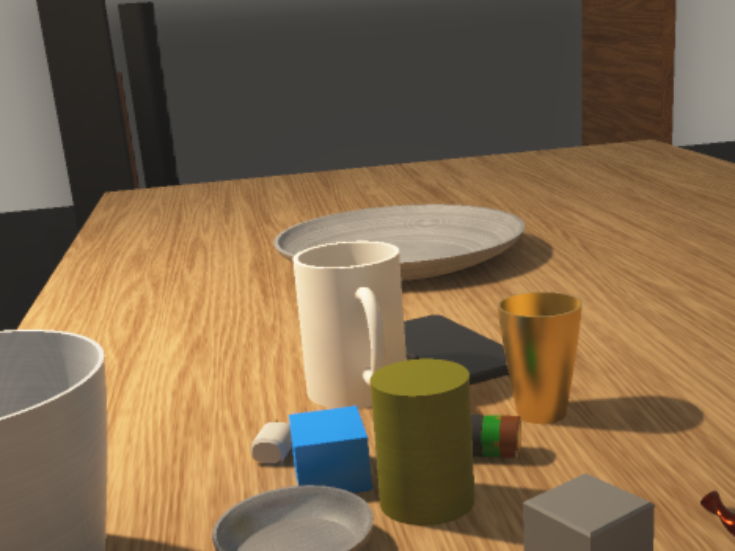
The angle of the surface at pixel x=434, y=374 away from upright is 90°.
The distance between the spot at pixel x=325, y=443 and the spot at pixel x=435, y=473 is 7.3 centimetres.
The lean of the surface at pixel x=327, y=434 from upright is 89°.
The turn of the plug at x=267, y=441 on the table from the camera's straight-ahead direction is 12°.
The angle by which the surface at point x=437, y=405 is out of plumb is 0°.
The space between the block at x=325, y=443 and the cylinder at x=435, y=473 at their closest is 0.9 centimetres.
